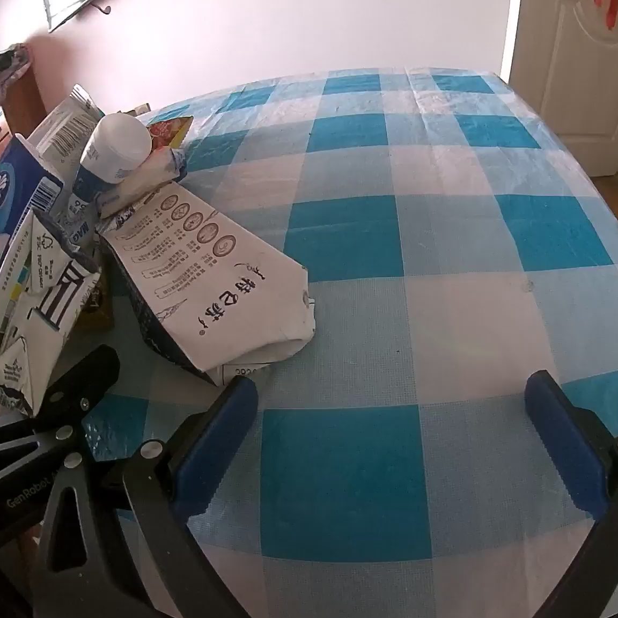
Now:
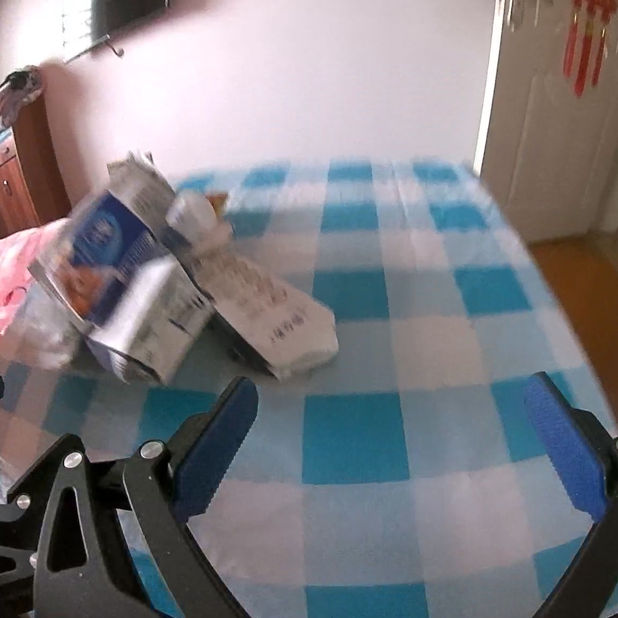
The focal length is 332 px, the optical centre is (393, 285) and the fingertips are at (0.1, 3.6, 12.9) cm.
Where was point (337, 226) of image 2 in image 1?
[330, 146]
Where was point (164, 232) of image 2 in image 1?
[77, 176]
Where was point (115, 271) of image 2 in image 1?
[8, 240]
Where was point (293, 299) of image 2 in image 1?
[245, 254]
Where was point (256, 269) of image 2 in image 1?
[202, 211]
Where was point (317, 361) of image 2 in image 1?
[279, 354]
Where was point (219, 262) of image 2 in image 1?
[156, 206]
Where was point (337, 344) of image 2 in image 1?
[313, 324]
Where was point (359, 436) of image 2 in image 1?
[349, 484]
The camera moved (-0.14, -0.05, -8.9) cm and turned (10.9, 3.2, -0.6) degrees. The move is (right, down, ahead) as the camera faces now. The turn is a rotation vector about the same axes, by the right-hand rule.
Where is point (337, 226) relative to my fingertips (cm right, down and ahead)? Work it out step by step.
Same point in image 1: (330, 146)
Lens distortion: too large to triangulate
Depth by eye: about 32.0 cm
Right of the camera: about -5.5 cm
Down from the camera: about -5.8 cm
From the fingertips = (right, down, depth) - fingertips = (-5.5, -5.8, 32.0) - (0.1, 3.6, 12.9) = (-5.6, -9.4, 19.1) cm
Would the fingertips close on that exact spot? no
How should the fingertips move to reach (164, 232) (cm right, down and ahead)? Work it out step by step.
Same point in image 1: (77, 176)
Lens distortion: too large to triangulate
Depth by eye: about 18.8 cm
Right of the camera: about -15.9 cm
Down from the camera: about -3.7 cm
From the fingertips = (right, down, depth) - fingertips = (-15.9, -3.7, 18.8) - (0.1, 3.6, 12.9) = (-16.0, -7.3, 5.9) cm
Would the fingertips close on that exact spot? no
